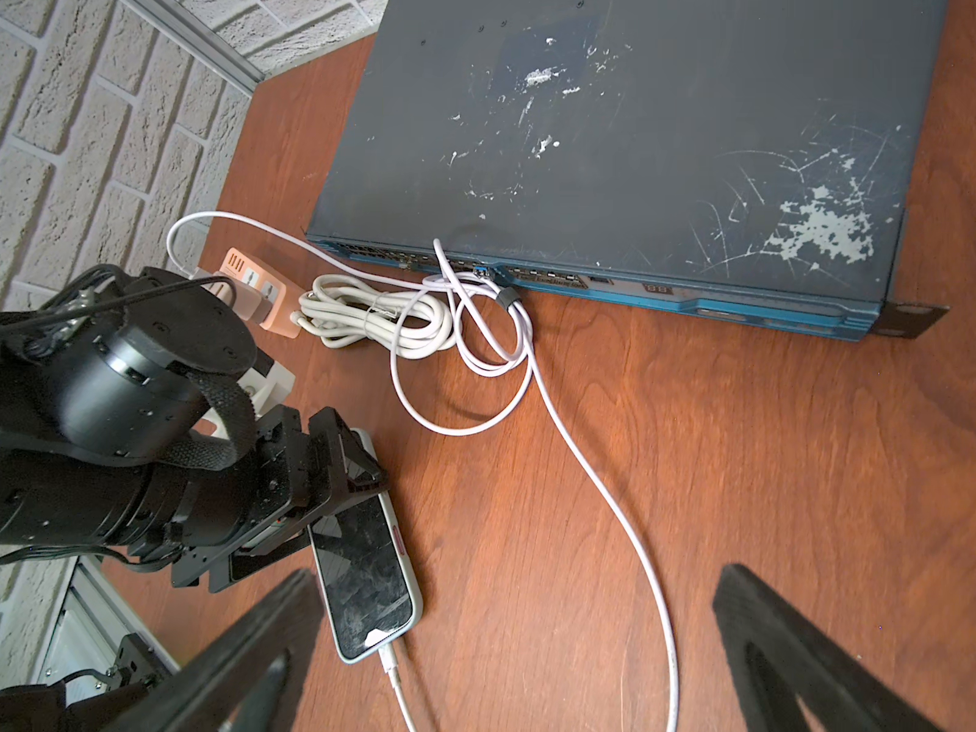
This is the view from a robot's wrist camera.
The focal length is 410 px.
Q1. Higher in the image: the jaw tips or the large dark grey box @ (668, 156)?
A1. In the image, the large dark grey box @ (668, 156) appears higher than the jaw tips.

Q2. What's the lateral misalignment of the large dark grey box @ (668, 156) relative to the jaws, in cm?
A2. It comes to 8.3cm to the right.

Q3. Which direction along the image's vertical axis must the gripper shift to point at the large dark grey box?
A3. It's up.

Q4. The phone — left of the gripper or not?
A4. yes

